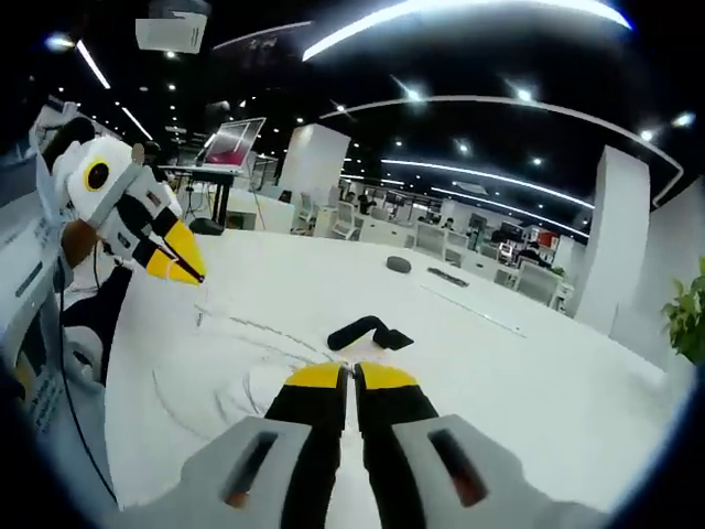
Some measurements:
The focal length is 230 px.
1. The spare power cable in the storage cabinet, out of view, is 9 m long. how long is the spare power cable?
The spare power cable is 9 m long.
2. distance from camera to the spot near 353,333? Reply in plain English.
Looks like 0.23 m.
3. I want to know how far the point at 529,277 is from the camera. Reply in plain English.
It's roughly 1.66 m from the lens.
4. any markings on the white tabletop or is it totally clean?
It has faint dark scuffs and curved streaks, mostly on the left side.
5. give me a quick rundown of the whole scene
A gripper with yellow-tipped fingers points over a white table with a few dark items on it, and another yellow-tipped gripper is at the left. Behind it is a large open office with desks, chairs and some people. The ceiling is dark with bright strip lights and spotlights.
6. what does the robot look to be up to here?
Probably reaching for an item on a table
7. Depth of the point at 275,146 minus depth of the point at 495,123? Reply in plain English.
The point at 275,146 is 2.62 m farther back.
8. is the point at 437,81 nearer to camera compared to the point at 174,399
(Y/N)
N
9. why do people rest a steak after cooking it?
Resting helps the meat hold on to more of its juices when it's cut.
